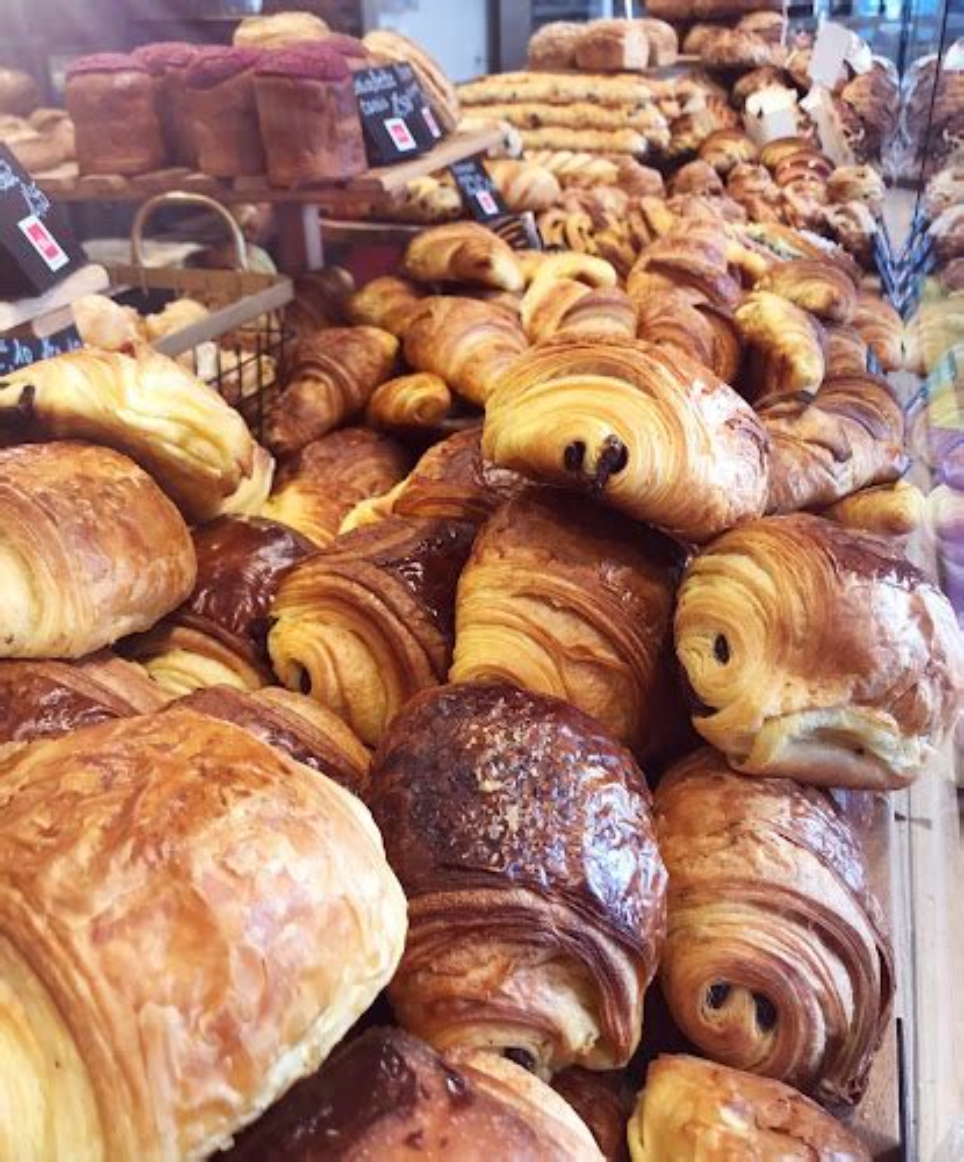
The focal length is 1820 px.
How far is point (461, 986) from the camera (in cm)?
88.1
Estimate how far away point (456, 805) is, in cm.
91.1
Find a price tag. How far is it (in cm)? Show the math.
Position in the image: (391, 115)
Edge pixels: (377, 68), (400, 159)
Size in pixels = √((400 - 377)² + (159 - 68)²) = 94 px
Real size ≈ 7.9 cm
Depth = focal length · real size / size in pixels = 1820 · 7.9 / 94 = 153.0 cm
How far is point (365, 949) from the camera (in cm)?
81.9
